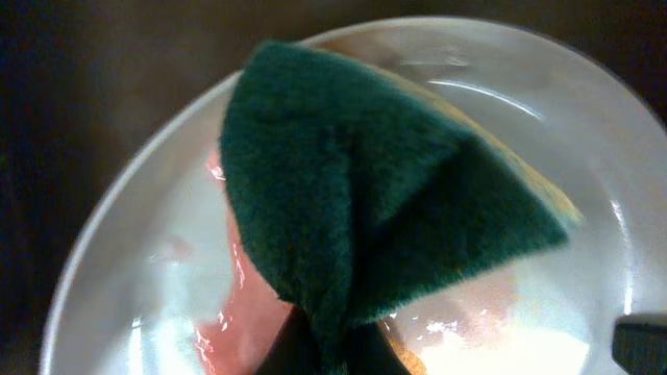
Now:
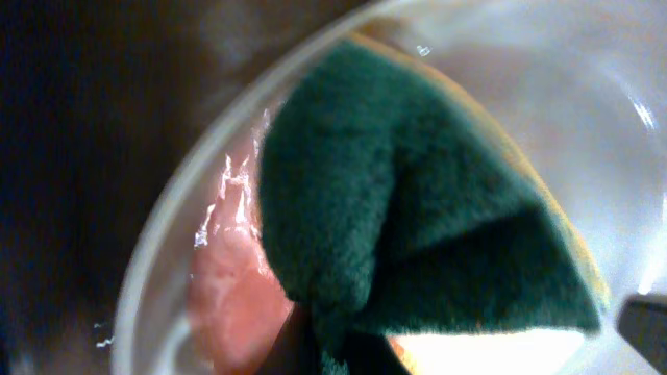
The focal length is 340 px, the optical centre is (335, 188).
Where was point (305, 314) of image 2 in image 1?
on the gripper
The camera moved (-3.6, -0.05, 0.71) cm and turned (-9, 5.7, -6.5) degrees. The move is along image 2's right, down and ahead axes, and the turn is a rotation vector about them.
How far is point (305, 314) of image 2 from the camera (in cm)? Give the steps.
Match in image 1: it moves with the camera, so can't triangulate
Depth: about 7.8 cm
